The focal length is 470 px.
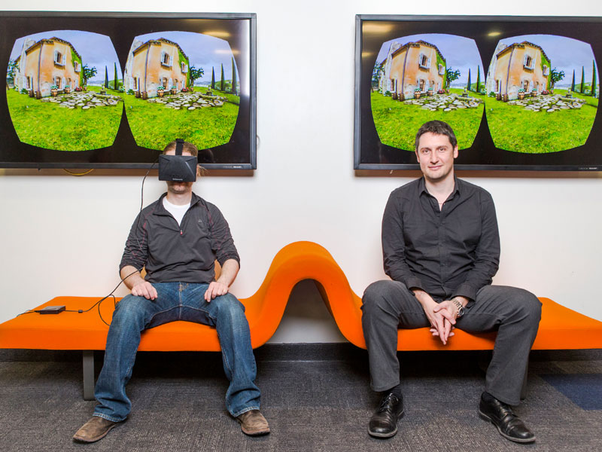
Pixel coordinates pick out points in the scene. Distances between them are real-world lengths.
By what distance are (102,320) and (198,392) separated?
0.55 m

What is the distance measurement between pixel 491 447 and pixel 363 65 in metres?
1.87

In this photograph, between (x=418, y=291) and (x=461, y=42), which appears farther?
(x=461, y=42)

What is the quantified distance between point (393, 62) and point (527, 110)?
77cm

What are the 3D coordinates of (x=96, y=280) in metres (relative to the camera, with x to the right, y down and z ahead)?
(-1.14, 0.30, 2.63)

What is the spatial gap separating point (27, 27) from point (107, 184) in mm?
888

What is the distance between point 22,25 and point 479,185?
2583 millimetres

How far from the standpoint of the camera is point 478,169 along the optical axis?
255 centimetres

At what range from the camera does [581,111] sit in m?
2.55

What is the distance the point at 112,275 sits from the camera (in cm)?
263

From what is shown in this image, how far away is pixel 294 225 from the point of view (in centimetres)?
262

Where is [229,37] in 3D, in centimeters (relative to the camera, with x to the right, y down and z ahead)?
(-37, -98, 245)

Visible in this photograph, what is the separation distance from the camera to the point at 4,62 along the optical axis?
2459 mm

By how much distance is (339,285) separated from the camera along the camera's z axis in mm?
2045

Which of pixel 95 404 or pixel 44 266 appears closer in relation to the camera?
pixel 95 404

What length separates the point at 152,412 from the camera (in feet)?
6.61

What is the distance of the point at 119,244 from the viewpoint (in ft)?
8.56

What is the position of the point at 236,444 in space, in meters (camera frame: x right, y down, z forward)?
(-0.24, 0.82, 1.77)

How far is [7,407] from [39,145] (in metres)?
1.30

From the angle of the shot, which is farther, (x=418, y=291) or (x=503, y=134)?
(x=503, y=134)

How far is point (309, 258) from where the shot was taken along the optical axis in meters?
2.01
